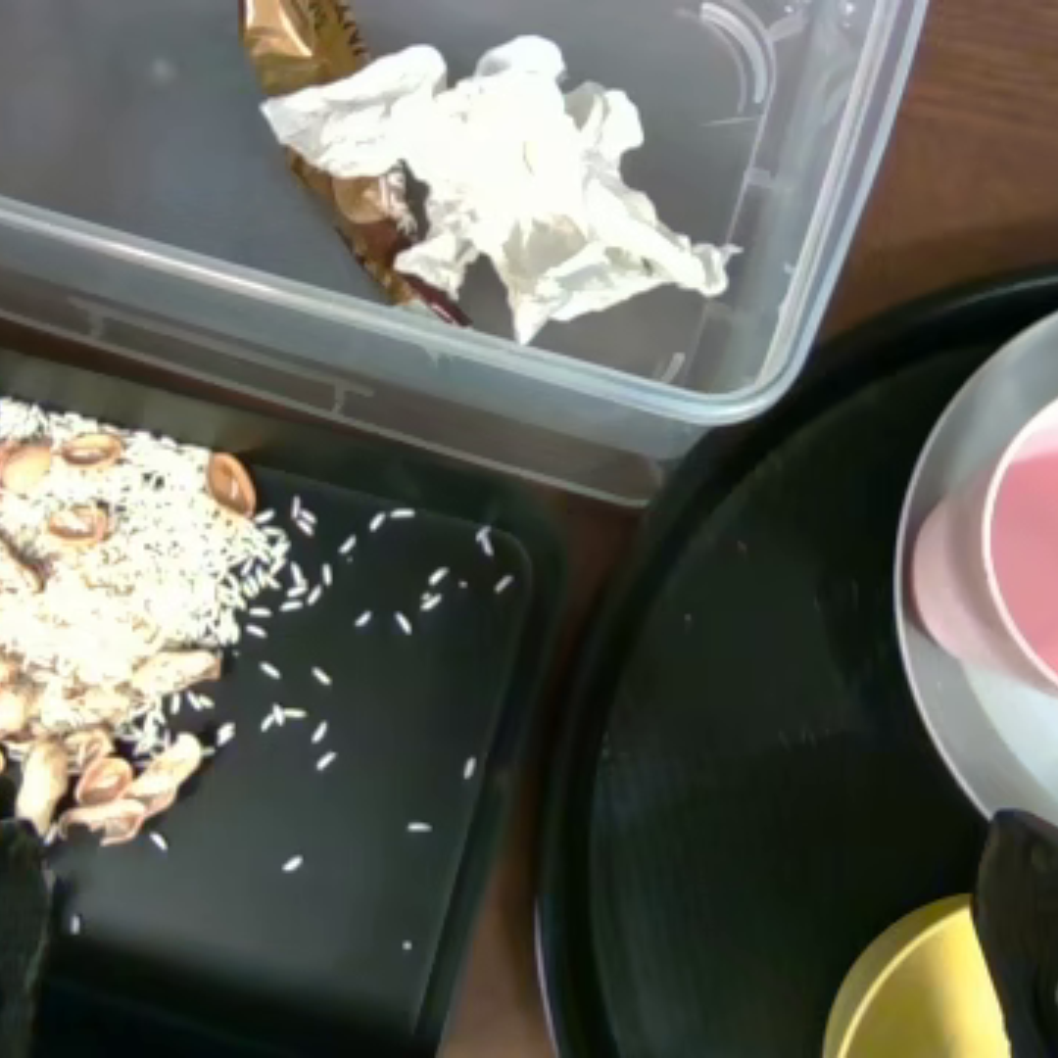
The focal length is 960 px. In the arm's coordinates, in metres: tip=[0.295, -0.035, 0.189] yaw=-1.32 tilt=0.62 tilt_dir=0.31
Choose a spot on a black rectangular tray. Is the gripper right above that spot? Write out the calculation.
Black rectangular tray: at (242, 956)
Going straight down, the gripper lands at: (545, 754)
Offset right in the image ≈ -0.089 m
Offset up in the image ≈ -0.060 m
Image right, in the arm's axes = (cos(yaw), sin(yaw)) = (cos(-1.32), sin(-1.32)) = (0.248, -0.969)
Image up, in the arm's axes = (-sin(yaw), cos(yaw)) = (0.969, 0.248)
Move = offset right * image right + offset up * image up = -0.089 * (0.248, -0.969) + (-0.060) * (0.969, 0.248) = (-0.080, 0.071) m
Goal = tip + move = (0.295, -0.035) + (-0.080, 0.071) = (0.215, 0.036) m
Distance to move = sqrt((-0.080)^2 + 0.071^2) = 0.107 m
Lined up (within 0.02 m)? 0.107 >= 0.02, so no
